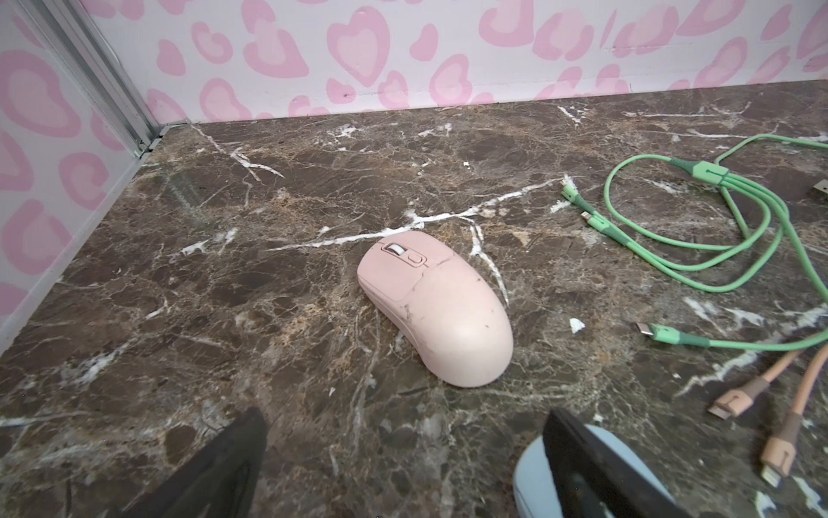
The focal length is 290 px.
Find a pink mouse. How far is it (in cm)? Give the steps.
Location: (424, 286)
Edges: (384, 238), (499, 375)
Size in pixels = sqrt((499 - 384)**2 + (375 - 238)**2) = 179 px
Real size ~ 10.7 cm
Distance = focal length * real size / size in pixels = 290 * 10.7 / 179 = 17.3 cm
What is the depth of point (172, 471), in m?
0.145
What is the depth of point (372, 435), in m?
0.153
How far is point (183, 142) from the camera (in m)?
0.329
